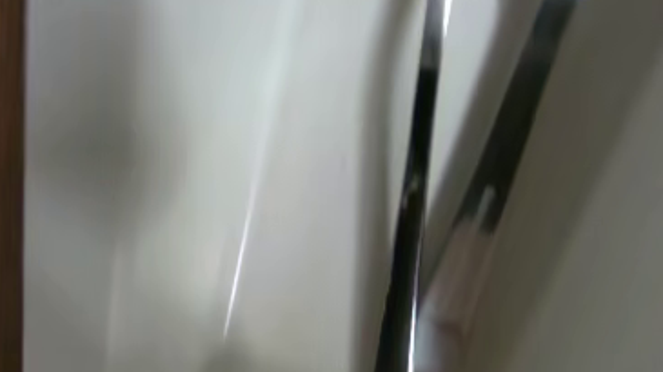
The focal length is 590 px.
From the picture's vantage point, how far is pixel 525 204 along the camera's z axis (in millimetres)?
134

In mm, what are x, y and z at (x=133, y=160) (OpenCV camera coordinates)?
(-34, -4, 100)

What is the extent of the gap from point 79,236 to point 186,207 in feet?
0.10

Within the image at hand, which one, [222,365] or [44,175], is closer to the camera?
[44,175]

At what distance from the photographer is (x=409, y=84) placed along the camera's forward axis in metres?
0.13

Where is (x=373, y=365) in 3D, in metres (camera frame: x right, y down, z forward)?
(0.011, 0.048, 0.157)

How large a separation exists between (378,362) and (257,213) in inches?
2.01

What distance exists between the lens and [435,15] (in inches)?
4.92

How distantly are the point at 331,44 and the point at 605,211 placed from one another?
70 millimetres

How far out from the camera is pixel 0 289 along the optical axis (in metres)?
0.18

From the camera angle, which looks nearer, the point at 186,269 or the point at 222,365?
the point at 186,269

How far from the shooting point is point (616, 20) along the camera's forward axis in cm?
11.7

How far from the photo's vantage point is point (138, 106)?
0.10 m

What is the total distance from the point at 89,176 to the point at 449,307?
91 mm

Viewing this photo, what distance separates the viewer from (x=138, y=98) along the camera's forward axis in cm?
9.6

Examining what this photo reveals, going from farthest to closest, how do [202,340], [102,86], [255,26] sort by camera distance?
[202,340]
[255,26]
[102,86]

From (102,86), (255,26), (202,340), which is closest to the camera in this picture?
(102,86)

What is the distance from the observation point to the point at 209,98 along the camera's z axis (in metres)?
0.12

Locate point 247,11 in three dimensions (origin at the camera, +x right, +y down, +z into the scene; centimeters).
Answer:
(-1.8, -3.7, 12.8)

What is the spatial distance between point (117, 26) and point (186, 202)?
4.8 cm

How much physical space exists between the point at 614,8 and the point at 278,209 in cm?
8.6

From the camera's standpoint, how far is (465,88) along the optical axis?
128 mm
